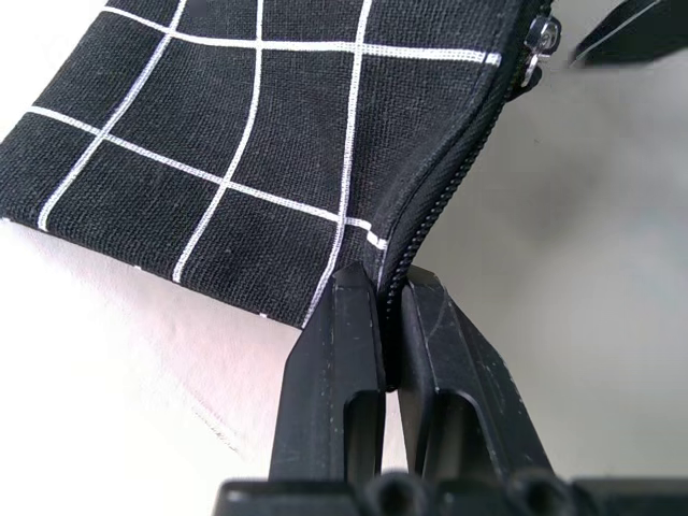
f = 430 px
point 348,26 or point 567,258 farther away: Point 567,258.
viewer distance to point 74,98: 12.6 cm.
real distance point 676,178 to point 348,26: 14.8 cm.
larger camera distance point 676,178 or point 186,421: Point 676,178.
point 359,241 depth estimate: 10.7 cm.
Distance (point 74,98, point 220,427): 11.1 cm.
